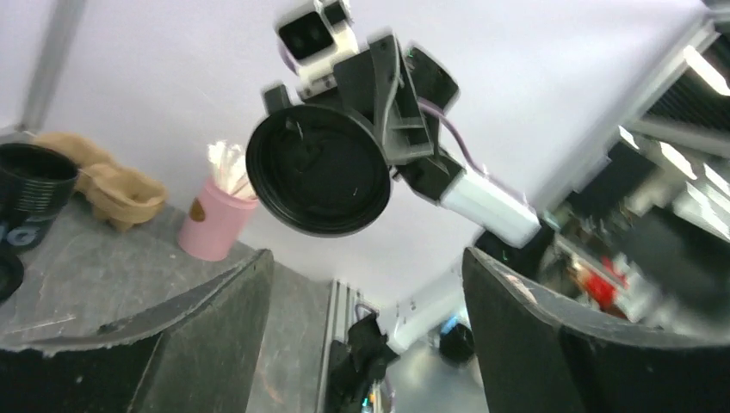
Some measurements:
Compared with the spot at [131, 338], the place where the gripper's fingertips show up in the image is higher.
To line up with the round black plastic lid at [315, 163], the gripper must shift left.
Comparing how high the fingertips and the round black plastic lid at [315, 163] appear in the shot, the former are lower.
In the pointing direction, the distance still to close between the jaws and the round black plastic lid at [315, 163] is 4 inches.
